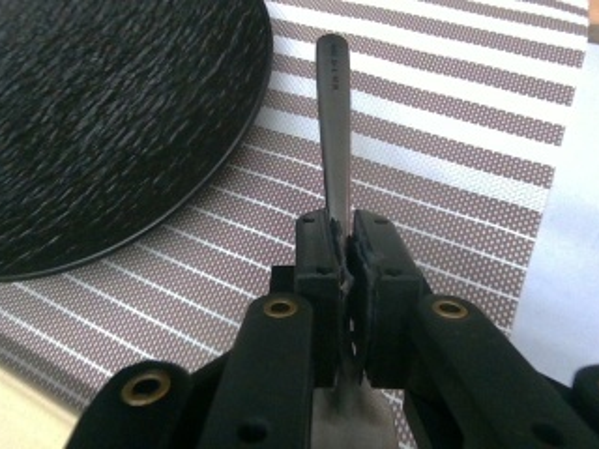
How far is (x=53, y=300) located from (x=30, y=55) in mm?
145

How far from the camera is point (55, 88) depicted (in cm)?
21.5

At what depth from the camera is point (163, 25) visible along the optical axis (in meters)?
0.218

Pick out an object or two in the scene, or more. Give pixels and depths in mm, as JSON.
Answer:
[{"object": "metal utensil handle", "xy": [334, 120], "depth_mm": 98}, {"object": "placemat", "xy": [467, 141], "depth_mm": 179}, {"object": "plate", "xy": [73, 120], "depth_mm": 204}]

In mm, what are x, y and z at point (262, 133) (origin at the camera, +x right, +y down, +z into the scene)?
(-17, -44, 195)

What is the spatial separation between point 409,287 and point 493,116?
0.145 metres

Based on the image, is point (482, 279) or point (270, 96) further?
point (270, 96)

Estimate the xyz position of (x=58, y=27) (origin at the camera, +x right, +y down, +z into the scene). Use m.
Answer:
(-0.138, -0.113, 0.231)

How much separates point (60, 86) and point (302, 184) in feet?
0.472

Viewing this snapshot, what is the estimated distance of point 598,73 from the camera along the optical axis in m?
0.184

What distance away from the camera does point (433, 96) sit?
191 mm

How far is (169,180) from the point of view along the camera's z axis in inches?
6.74

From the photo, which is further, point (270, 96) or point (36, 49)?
point (36, 49)

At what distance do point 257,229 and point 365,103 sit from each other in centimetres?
8.0

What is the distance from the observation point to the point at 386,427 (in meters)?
0.084

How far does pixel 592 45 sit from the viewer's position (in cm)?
19.1

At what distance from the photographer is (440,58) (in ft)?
0.652

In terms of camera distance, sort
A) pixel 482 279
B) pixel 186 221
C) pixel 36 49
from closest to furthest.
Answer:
pixel 482 279, pixel 186 221, pixel 36 49
